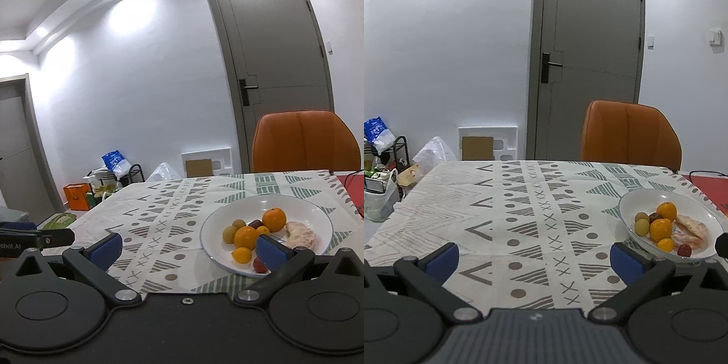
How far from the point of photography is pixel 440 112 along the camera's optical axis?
64.73 inches

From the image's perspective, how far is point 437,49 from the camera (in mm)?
1430

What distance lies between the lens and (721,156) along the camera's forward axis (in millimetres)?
952

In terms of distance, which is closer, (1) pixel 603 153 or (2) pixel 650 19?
(1) pixel 603 153

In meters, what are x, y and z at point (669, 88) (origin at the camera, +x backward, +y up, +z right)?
(-1.349, 0.632, 0.831)

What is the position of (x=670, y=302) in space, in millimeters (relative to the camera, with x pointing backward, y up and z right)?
(-59, -37, 39)

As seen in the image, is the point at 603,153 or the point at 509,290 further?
the point at 603,153

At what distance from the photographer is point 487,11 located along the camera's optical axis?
4.456 feet

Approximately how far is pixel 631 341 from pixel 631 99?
1986mm

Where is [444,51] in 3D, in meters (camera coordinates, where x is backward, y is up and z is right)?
(-1.446, 0.979, -0.744)

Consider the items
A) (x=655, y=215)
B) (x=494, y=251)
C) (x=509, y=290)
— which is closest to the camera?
(x=509, y=290)

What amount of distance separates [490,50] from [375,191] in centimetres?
133.6

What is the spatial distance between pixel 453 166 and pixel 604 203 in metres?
0.385

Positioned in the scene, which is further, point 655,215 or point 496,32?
point 496,32

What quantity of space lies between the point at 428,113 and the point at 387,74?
1.710 ft

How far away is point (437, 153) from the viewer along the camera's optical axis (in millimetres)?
1550

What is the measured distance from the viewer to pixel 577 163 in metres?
0.644

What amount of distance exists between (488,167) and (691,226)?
1.553 ft

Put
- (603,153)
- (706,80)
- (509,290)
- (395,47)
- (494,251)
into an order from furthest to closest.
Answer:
1. (395,47)
2. (706,80)
3. (603,153)
4. (494,251)
5. (509,290)

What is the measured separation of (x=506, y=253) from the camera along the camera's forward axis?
32.0cm

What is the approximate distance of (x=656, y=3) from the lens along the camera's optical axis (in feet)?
4.130

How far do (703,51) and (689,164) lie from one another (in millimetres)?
676

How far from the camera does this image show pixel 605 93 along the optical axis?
5.665 feet
